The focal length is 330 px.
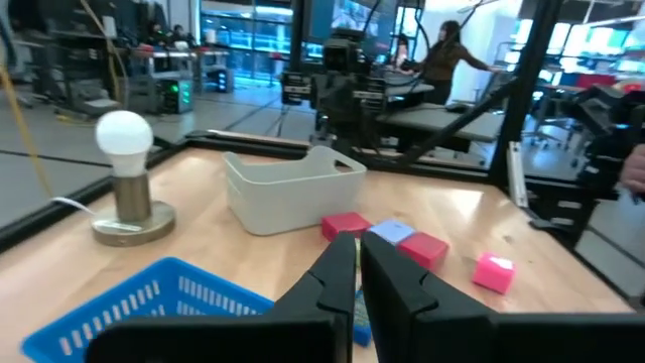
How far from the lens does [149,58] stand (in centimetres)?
400.9

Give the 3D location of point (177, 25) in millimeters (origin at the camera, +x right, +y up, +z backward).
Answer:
(-1946, 2113, -4275)

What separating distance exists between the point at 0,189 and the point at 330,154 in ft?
9.339

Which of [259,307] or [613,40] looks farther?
[613,40]

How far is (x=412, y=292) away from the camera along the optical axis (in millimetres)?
65

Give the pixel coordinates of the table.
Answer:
(443, 120)

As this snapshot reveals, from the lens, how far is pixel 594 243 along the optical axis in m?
2.541

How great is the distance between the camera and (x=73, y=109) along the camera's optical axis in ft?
12.530

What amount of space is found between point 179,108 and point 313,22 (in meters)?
3.569

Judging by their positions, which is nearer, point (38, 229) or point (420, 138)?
point (38, 229)

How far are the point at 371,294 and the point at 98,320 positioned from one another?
0.883 feet

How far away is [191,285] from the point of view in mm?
308

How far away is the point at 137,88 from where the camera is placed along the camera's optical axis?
13.249ft

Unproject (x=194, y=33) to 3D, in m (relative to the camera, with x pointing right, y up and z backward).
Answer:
(-1.768, 2.046, -4.365)

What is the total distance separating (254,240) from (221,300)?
18.2 centimetres

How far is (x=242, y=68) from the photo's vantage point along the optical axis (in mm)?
4578

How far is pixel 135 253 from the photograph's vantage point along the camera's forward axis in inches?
16.36

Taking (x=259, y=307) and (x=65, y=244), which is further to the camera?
(x=65, y=244)
